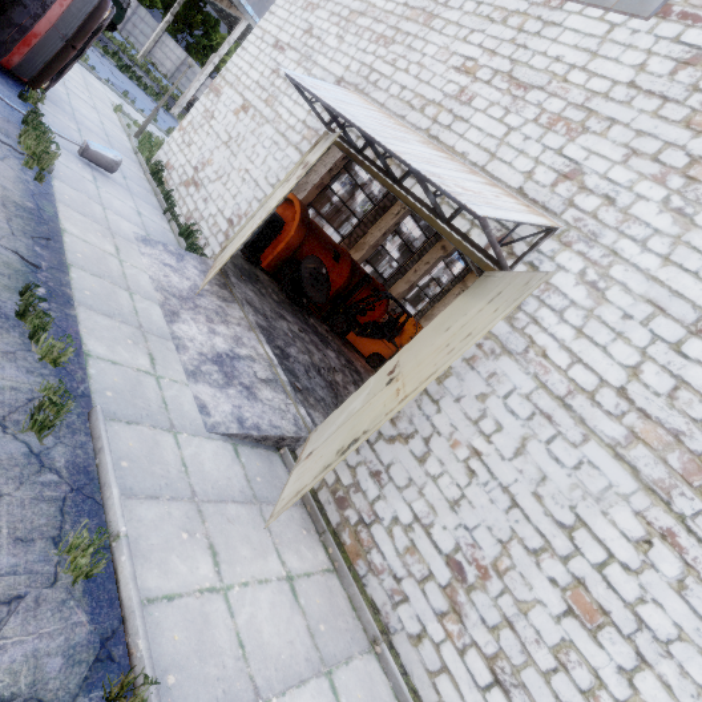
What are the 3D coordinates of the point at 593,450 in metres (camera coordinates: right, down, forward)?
(2.85, 1.17, 5.05)

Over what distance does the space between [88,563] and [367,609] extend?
3.56 metres

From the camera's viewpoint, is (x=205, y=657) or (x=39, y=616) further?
(x=205, y=657)

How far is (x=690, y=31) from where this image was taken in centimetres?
609

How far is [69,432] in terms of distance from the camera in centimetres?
405

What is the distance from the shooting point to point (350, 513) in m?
6.38

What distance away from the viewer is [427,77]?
8.54 m

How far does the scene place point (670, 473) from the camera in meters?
4.62

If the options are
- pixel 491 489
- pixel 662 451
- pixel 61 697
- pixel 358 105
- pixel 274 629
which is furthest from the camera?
pixel 358 105

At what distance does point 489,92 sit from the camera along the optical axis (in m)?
7.60

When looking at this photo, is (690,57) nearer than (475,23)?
Yes

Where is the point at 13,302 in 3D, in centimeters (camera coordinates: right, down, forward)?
(-383, -55, 476)

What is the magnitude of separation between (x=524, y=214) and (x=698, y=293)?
2.19 m

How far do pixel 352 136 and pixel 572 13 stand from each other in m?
4.21

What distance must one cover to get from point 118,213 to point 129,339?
4568 mm

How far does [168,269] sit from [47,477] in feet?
19.3

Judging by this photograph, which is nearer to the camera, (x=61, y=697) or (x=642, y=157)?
(x=61, y=697)

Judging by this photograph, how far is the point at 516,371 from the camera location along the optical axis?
19.0ft

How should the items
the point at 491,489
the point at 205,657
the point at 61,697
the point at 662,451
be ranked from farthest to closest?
1. the point at 491,489
2. the point at 662,451
3. the point at 205,657
4. the point at 61,697

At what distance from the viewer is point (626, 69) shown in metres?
6.40

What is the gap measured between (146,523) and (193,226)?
9266 millimetres

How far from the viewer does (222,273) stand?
1011 cm

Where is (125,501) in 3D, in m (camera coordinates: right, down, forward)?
(-2.14, 1.44, 3.96)
